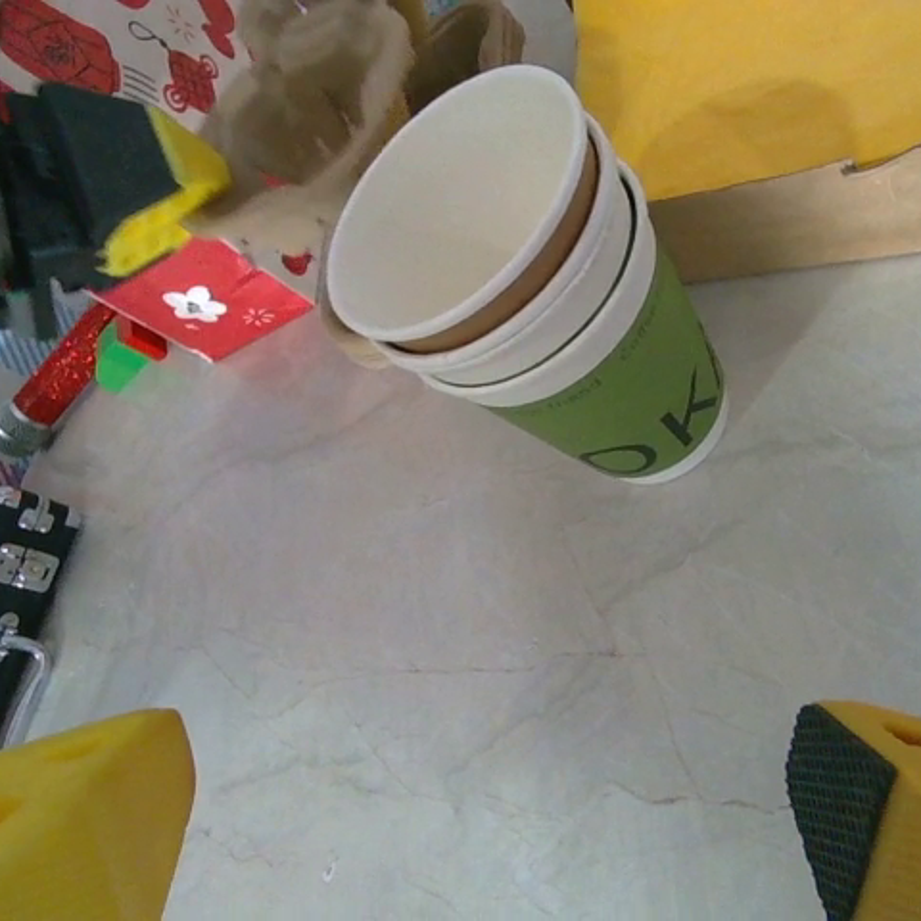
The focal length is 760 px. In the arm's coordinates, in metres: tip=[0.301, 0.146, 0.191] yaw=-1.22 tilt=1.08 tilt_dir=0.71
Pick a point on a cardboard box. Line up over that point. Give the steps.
Cardboard box: at (893, 200)
Where the gripper would land: (828, 827)
Offset right in the image ≈ 0.070 m
Offset up in the image ≈ 0.181 m
Image right, in the arm's axes = (cos(yaw), sin(yaw)) = (cos(-1.22), sin(-1.22)) = (0.344, -0.939)
Image up, in the arm's axes = (-sin(yaw), cos(yaw)) = (0.939, 0.344)
Move = offset right × image right + offset up × image up = 0.070 × (0.344, -0.939) + 0.181 × (0.939, 0.344) = (0.194, -0.003) m
New position = tip + move = (0.301, 0.146) + (0.194, -0.003) = (0.495, 0.143) m
Distance to move = √(0.194² + (-0.003)²) = 0.194 m
Already lined up (within 0.02 m)? 0.194 ≥ 0.02, so no
